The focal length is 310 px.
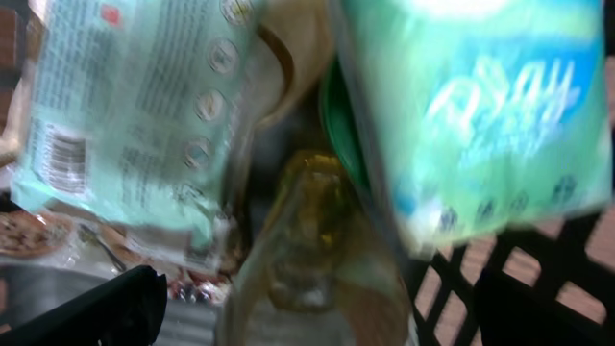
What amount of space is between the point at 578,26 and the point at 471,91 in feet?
0.074

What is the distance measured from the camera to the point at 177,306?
18.7 cm

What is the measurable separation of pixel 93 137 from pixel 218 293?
0.109m

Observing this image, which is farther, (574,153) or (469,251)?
(469,251)

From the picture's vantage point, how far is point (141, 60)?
11.5 centimetres

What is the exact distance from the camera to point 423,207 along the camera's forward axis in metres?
0.066

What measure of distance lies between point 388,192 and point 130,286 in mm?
69

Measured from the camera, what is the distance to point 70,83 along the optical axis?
0.372 ft

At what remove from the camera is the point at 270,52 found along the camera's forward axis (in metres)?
0.149

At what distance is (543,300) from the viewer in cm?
6.9

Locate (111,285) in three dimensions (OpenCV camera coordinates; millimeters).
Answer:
(-48, 27, 76)

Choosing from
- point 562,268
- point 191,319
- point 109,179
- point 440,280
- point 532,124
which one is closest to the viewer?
point 532,124

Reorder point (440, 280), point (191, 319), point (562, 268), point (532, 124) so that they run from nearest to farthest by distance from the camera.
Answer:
point (532, 124) → point (562, 268) → point (440, 280) → point (191, 319)

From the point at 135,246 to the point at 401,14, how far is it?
0.163 m

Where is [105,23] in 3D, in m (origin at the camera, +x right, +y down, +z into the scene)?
(-0.074, -0.055, 0.112)

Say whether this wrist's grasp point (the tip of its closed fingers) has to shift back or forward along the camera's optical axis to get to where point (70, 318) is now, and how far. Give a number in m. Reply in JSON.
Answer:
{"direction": "back", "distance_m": 0.033}

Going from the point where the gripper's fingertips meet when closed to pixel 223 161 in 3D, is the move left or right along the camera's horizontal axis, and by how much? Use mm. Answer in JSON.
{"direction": "left", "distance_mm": 36}

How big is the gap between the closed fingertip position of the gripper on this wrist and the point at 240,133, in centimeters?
7.6

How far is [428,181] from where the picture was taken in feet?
0.213

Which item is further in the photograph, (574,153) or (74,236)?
(74,236)

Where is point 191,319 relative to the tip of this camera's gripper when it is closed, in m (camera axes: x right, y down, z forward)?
(-0.071, 0.056, 0.095)

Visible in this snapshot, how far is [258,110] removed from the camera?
15.0 cm

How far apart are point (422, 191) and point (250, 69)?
10.1 cm

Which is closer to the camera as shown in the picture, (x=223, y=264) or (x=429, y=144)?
(x=429, y=144)

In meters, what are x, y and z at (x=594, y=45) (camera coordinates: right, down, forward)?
(0.055, -0.025, 0.060)

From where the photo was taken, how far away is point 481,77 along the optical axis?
6.0 cm
